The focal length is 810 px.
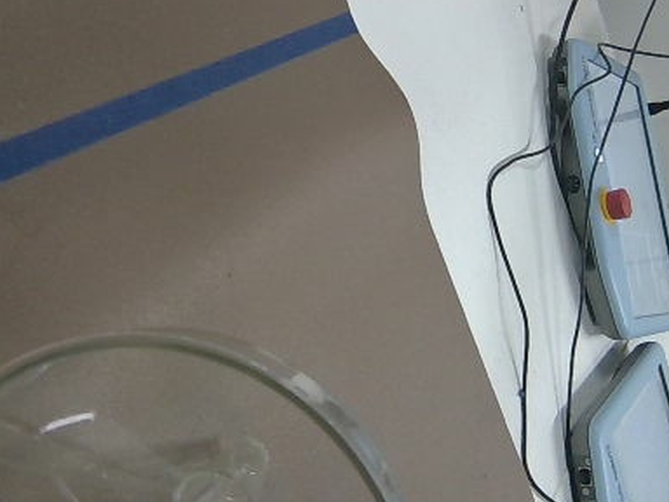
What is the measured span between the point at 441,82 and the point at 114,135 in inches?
16.84

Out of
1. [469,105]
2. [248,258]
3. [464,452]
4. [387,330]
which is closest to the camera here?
[248,258]

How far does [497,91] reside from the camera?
2.331ft

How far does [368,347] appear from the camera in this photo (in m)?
0.330

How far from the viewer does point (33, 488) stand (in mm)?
206

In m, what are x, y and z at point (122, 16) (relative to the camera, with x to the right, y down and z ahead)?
(-0.068, -0.075, 0.255)

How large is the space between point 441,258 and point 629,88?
0.628m

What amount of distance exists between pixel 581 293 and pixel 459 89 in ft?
0.758

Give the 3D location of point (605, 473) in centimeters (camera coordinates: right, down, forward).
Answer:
(22.3, 18.2, 68.4)

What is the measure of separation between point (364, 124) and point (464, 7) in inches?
15.22

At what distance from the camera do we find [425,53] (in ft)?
2.047

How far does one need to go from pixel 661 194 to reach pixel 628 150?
0.099 m

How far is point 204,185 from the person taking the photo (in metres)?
0.272

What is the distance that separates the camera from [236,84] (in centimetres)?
29.1

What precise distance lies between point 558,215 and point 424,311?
0.442 m

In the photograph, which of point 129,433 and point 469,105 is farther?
point 469,105

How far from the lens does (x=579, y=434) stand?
69.7cm

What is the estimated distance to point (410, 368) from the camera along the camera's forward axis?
1.152 feet

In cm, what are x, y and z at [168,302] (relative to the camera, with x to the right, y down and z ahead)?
(-5.2, 1.6, 25.4)

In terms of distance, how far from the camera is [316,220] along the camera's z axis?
1.036ft

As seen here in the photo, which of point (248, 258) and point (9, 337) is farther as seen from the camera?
point (248, 258)

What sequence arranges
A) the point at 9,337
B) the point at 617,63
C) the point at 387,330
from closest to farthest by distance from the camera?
the point at 9,337 < the point at 387,330 < the point at 617,63

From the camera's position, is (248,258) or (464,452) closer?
(248,258)
